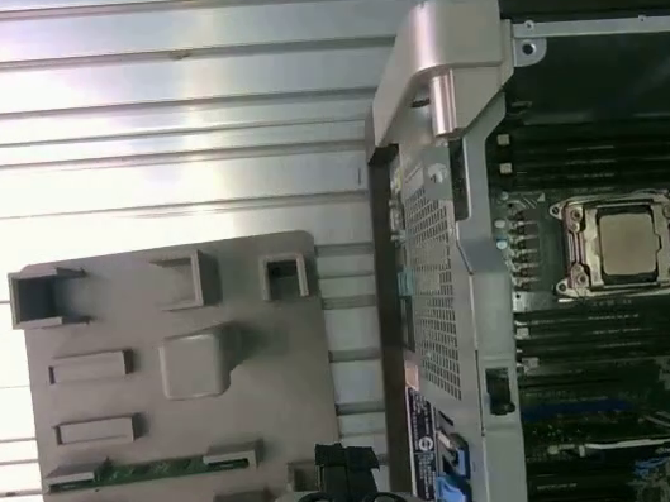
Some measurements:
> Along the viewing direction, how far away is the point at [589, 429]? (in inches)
It's about 12.2in away.
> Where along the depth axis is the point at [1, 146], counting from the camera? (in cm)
The camera is 37.0cm from the point at [1, 146].
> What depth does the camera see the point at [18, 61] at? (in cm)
The point at [18, 61] sits about 37.5cm away.
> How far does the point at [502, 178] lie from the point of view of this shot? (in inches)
Its depth is about 14.4in.
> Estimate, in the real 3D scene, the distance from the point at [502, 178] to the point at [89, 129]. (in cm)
My estimate is 30.7cm.
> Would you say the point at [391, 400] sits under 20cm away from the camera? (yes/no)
No
